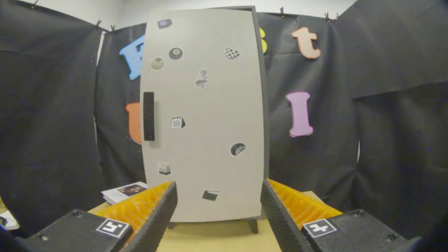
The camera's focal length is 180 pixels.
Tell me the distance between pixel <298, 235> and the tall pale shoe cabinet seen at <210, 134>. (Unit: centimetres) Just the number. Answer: 43.0
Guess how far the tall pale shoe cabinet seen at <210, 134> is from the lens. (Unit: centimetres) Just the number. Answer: 49.3
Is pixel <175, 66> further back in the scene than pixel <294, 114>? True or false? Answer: False
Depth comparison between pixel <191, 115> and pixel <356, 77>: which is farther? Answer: pixel <356, 77>
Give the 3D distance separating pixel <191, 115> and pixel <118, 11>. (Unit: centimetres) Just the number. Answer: 196.9
